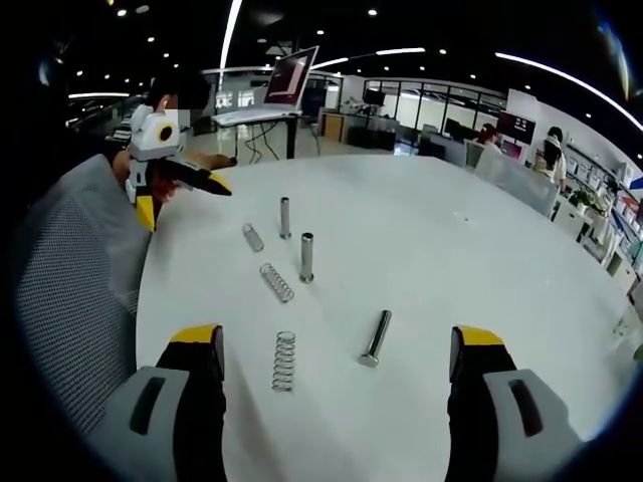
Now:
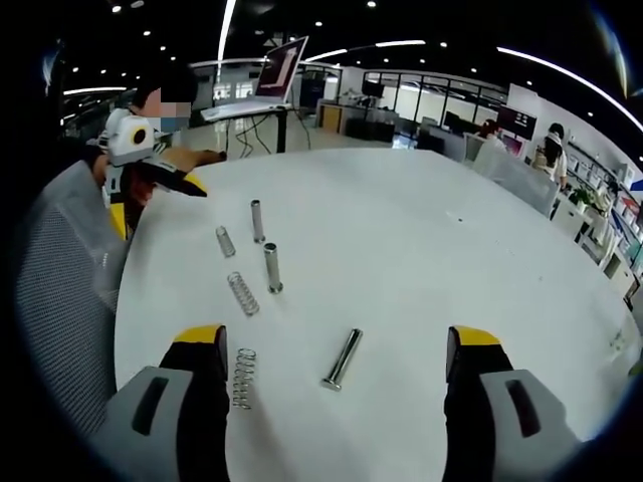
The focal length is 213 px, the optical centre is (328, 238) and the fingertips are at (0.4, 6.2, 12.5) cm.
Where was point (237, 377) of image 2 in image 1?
[277, 359]
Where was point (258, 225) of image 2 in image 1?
[285, 221]
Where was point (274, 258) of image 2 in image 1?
[310, 247]
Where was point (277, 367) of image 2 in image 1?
[313, 349]
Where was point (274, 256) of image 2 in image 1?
[310, 245]
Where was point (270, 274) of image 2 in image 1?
[304, 263]
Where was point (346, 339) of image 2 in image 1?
[377, 319]
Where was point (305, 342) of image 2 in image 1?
[340, 324]
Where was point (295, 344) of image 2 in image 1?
[331, 327]
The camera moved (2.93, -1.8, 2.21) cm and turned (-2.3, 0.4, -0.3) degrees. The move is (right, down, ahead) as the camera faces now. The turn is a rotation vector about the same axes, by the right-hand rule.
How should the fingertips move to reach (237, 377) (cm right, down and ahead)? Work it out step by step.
Match in image 1: (277, 359)
Lens distortion: too large to triangulate
Estimated depth ≈ 13.6 cm
Right of the camera ≈ -7.5 cm
Down from the camera ≈ 11.4 cm
From the fingertips = (right, down, depth) - fingertips = (-7.5, 11.4, 13.6) - (0.4, 6.2, 12.5) = (-7.9, 5.2, 1.1) cm
Is that point where the fingertips would close? no
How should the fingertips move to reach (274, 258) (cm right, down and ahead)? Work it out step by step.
Match in image 1: (310, 247)
Lens distortion: small
Corrected for the turn = (310, 247) rotated by (2.3, -0.4, 0.3) degrees = (308, 238)
Disparity in x = 308 - 274 = 34 px
Pixels from centre = 308 - 328 = -20 px
Depth = (focal length * move right - pixels from centre * move ahead) / disparity = (213 * 2.93 - (-20) * 2.21) / 34 = (624.09 - (-44.2)) / 34 = 668.29 / 34 = 19.7 cm
Right of the camera = (x - centre x) * depth / focal length = (274 - 328) * 19.7 / 213 = -5.0 cm
Down from the camera = (y - centre y) * depth / focal length = (258 - 238) * 19.7 / 213 = 1.8 cm
From the fingertips = (right, down, depth) - fingertips = (-5.0, 1.8, 19.7) - (0.4, 6.2, 12.5) = (-5.4, -4.4, 7.2) cm
Is that point where the fingertips would close? no
